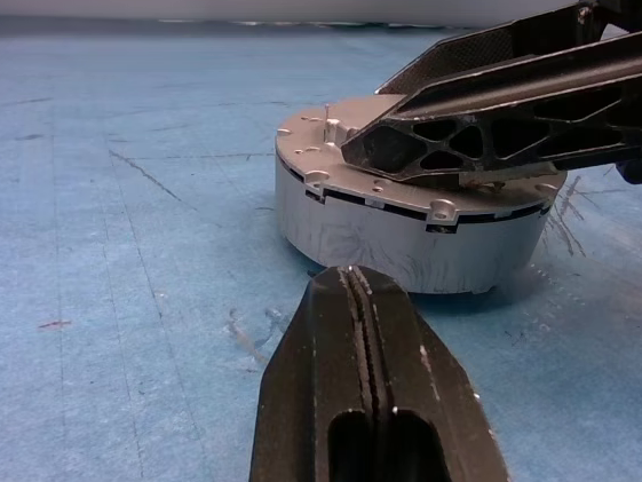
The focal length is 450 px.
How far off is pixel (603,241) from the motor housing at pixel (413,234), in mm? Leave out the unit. 115
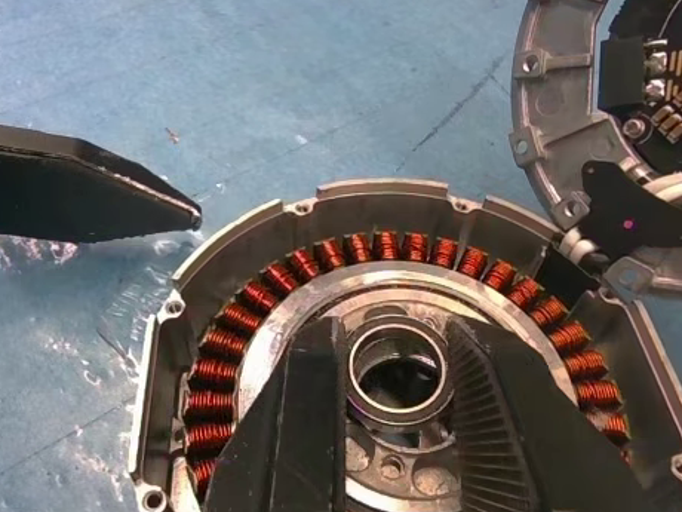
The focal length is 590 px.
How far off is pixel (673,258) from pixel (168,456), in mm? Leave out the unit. 98
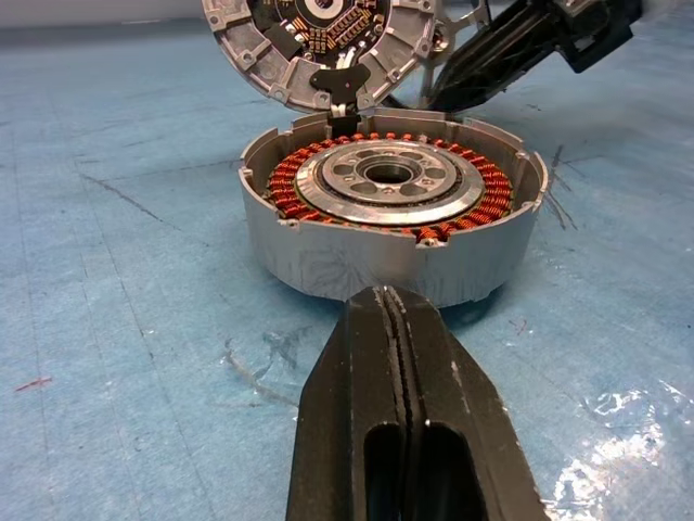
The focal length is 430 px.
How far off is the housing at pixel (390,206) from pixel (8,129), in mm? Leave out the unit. 248
